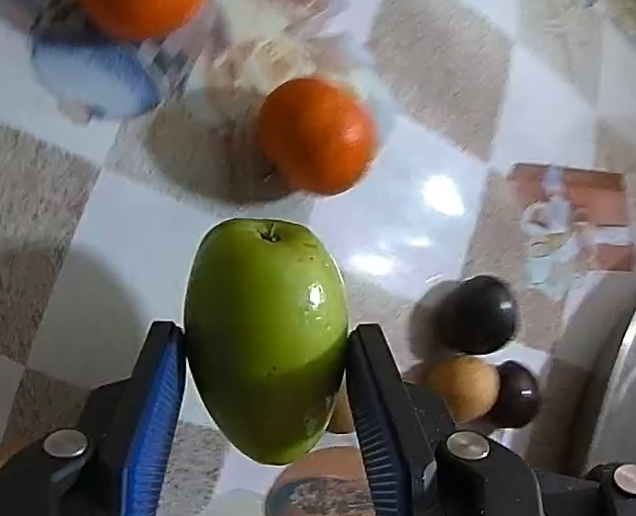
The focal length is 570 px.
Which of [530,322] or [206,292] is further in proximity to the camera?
[530,322]

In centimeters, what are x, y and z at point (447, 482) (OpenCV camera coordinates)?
(2.0, 3.4, 7.8)

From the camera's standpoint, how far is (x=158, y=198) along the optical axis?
0.160 metres

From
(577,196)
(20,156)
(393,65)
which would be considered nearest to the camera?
(20,156)

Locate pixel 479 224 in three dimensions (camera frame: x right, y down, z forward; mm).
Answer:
(63, -12, 214)

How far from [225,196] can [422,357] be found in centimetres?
9.2

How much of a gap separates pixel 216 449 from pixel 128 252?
0.216ft

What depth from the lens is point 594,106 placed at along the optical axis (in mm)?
254

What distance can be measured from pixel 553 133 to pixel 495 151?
0.041 meters

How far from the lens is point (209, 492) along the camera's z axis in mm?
164

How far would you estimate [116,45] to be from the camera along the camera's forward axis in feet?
0.507

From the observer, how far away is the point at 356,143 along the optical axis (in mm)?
154

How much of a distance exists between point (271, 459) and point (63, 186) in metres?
0.093

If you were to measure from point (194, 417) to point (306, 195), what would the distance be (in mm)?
78

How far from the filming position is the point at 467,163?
0.212 meters

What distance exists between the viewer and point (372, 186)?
0.193 m

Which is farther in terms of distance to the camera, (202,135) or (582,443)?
(582,443)

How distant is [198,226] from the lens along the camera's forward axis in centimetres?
16.6

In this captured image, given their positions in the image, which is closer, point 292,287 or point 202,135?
point 292,287

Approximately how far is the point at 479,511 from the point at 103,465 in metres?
0.052

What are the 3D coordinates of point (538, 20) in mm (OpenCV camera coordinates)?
(107, -108, 236)

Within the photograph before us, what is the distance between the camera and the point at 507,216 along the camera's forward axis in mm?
221

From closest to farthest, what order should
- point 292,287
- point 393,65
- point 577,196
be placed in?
point 292,287, point 393,65, point 577,196
